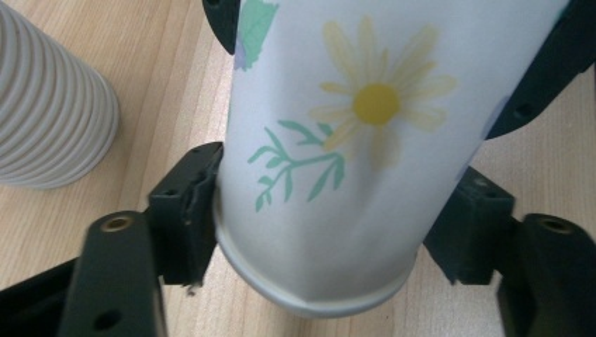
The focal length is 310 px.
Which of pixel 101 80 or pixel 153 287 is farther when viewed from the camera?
pixel 101 80

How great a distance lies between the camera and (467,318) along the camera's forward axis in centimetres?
13.3

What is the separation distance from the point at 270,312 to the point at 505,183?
0.419ft

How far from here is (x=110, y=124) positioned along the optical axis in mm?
158

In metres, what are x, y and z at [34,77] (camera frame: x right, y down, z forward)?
(-0.100, -0.035, 0.116)

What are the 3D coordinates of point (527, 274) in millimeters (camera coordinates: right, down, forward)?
(36, 16, 47)

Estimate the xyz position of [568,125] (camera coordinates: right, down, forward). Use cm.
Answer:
(13.7, -2.1, 15.2)

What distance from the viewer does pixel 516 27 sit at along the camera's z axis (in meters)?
0.033

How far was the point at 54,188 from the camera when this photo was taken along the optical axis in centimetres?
15.8

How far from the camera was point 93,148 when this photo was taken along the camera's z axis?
0.151 m

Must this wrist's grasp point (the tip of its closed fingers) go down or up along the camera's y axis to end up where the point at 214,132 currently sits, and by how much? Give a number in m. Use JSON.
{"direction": "up", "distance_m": 0.025}

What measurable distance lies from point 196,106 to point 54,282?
128mm

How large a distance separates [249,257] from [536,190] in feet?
0.503

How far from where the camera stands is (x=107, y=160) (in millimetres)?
160

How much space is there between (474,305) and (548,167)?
0.251 feet

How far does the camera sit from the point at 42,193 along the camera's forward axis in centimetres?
15.8

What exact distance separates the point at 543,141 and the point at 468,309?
0.091m

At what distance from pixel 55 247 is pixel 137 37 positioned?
123 millimetres

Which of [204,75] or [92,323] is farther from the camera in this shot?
[204,75]

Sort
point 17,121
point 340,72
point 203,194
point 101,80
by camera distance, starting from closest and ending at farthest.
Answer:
1. point 340,72
2. point 203,194
3. point 17,121
4. point 101,80

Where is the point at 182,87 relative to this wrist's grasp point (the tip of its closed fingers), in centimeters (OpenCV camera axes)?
(-7.4, -5.1, 5.5)

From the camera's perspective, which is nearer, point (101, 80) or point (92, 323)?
point (92, 323)

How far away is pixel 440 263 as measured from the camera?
0.227ft

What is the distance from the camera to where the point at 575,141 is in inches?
5.90

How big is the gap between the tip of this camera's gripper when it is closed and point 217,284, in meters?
0.074

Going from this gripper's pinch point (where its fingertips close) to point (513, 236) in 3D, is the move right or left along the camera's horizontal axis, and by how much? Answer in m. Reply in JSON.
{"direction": "right", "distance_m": 0.028}

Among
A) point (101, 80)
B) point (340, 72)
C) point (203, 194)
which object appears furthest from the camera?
point (101, 80)
